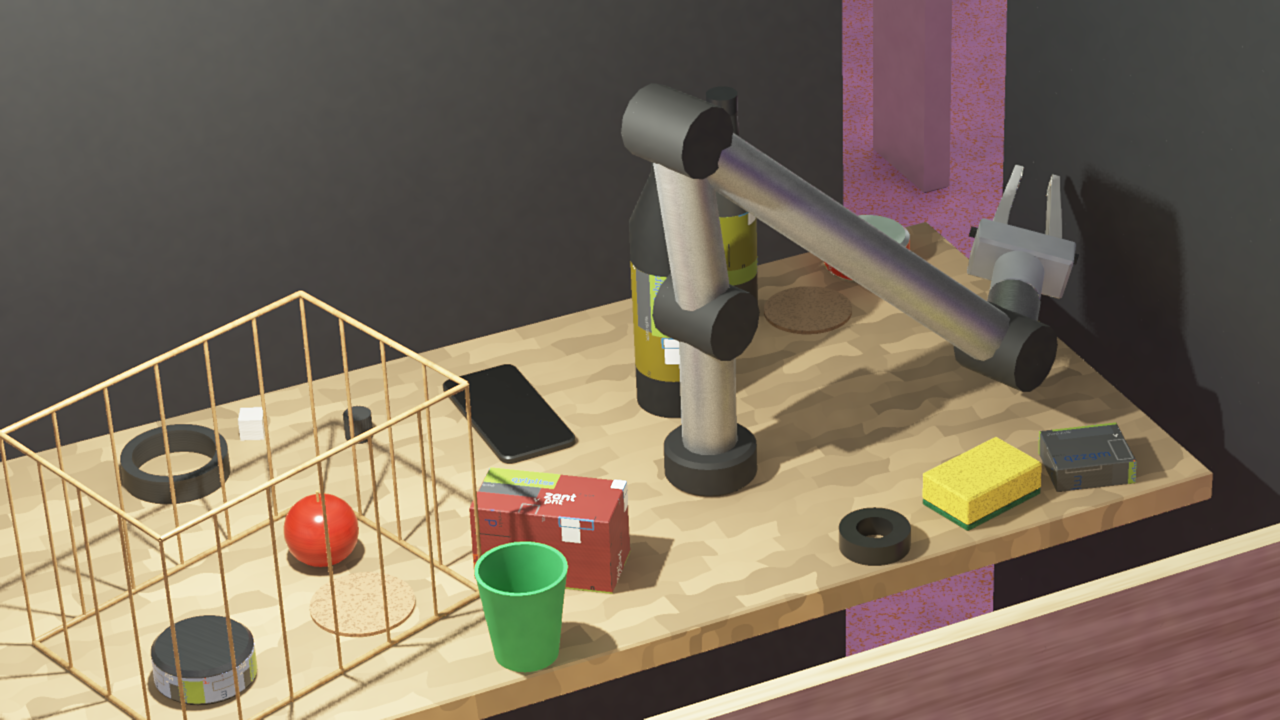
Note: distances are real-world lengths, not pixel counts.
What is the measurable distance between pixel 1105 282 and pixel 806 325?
0.305 meters

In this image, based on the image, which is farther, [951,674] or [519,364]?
[519,364]

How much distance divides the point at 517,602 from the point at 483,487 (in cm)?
17.9

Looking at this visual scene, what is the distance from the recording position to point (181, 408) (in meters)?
3.259

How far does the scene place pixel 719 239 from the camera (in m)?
2.755

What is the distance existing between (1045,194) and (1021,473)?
1.634ft

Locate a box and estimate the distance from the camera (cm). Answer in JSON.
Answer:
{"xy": [1087, 457], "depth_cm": 285.5}

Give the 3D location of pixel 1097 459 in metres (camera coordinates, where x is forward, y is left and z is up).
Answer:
(2.851, -0.403, -0.088)

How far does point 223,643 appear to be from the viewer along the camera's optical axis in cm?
264.6

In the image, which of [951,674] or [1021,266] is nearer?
[951,674]

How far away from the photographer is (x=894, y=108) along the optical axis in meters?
4.863

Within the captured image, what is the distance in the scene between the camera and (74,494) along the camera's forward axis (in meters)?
2.910

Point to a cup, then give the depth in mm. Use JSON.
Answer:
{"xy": [523, 603], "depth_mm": 2608}

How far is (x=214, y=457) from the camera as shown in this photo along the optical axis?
9.545 ft

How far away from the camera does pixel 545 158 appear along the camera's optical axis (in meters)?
3.303

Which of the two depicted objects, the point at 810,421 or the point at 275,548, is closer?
the point at 275,548

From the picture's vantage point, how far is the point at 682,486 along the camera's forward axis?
2.868m

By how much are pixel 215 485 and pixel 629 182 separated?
65.9 centimetres

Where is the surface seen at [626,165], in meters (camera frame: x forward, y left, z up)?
(3.349, 0.014, 0.201)
